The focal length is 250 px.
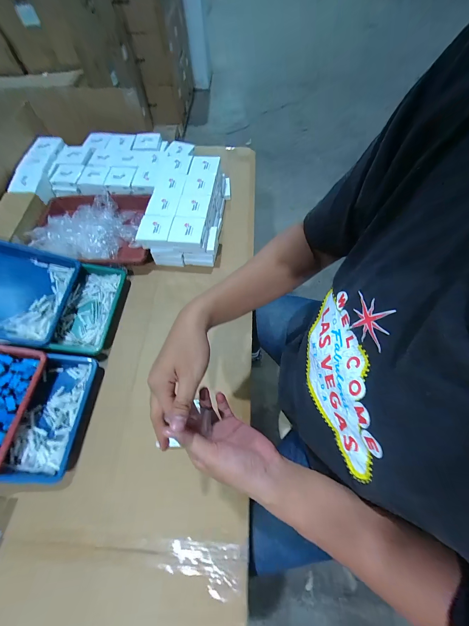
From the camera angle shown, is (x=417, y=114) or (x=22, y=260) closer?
(x=417, y=114)

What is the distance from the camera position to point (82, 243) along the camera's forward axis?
684mm

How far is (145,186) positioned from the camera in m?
0.72

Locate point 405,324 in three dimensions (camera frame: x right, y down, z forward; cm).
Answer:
(15.4, 1.1, 22.1)

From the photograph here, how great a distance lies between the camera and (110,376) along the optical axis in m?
0.58

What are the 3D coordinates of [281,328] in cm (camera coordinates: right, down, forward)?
(11.6, 3.9, 60.8)

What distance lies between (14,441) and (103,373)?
19.1 cm

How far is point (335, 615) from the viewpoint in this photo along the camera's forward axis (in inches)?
35.14

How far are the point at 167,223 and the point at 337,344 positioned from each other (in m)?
0.52

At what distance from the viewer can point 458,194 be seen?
0.19 metres

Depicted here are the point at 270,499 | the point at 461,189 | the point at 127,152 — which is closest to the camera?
the point at 461,189

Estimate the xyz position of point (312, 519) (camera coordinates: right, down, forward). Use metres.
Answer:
(0.086, 0.229, 0.272)

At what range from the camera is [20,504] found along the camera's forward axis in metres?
0.47

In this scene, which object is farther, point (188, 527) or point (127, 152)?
point (127, 152)

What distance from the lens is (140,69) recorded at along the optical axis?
154.8 cm

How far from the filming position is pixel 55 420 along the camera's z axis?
20.14 inches

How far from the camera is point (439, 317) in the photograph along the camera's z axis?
0.621 feet

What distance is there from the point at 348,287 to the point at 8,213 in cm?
91.4

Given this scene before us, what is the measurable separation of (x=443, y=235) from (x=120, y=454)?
2.102 feet

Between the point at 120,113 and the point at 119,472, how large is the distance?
3.378 ft

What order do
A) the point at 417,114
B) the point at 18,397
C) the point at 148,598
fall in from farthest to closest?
the point at 18,397, the point at 148,598, the point at 417,114

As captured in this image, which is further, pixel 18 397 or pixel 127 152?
pixel 127 152

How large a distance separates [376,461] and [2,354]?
67.9cm
